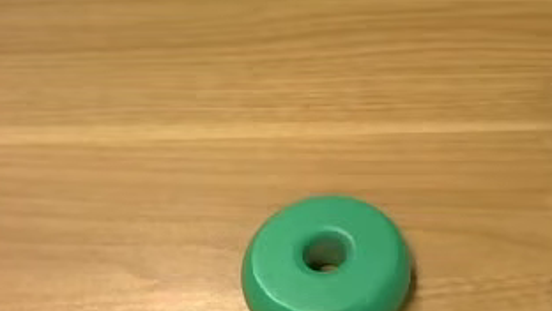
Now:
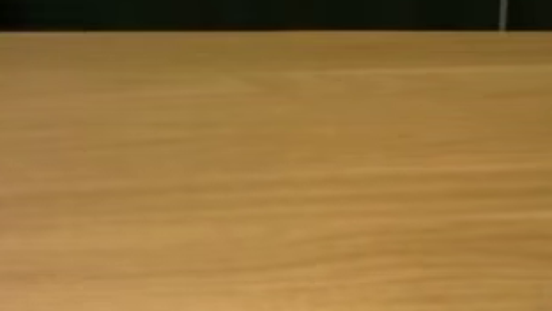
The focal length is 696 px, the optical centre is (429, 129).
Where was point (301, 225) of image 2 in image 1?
[285, 4]
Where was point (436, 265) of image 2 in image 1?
[434, 40]
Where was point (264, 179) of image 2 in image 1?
out of view
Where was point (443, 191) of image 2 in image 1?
out of view
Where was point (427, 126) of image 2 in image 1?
out of view
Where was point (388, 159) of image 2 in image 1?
out of view
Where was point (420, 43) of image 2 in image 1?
out of view
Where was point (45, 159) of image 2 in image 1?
out of view
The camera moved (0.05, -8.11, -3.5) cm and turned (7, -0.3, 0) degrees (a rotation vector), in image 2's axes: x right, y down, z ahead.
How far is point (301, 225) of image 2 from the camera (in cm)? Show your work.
Match in image 1: (285, 4)
Lens distortion: small
Corrected for the turn = (285, 4) rotated by (-7, 0.3, 0) degrees = (291, 90)
Disparity in y = 90 - 225 = -135 px
Pixels from centre = 90 - 129 = -39 px
Depth = (focal length · move down - pixels from centre · move ahead) / disparity = (696 · (-8.11) - (-39) · (-3.5)) / (-135) = (-5644.56 - 136.5) / (-135) = -5781.06 / (-135) = 42.8 cm
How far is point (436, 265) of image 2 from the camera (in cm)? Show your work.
Match in image 1: (434, 40)
Lens distortion: small
Corrected for the turn = (434, 40) rotated by (-7, 0.3, 0) degrees = (438, 126)
Disparity in y = 126 - 265 = -139 px
Pixels from centre = 126 - 129 = -3 px
Depth = (focal length · move down - pixels from centre · move ahead) / disparity = (696 · (-8.11) - (-3) · (-3.5)) / (-139) = (-5644.56 - 10.5) / (-139) = -5655.06 / (-139) = 40.7 cm
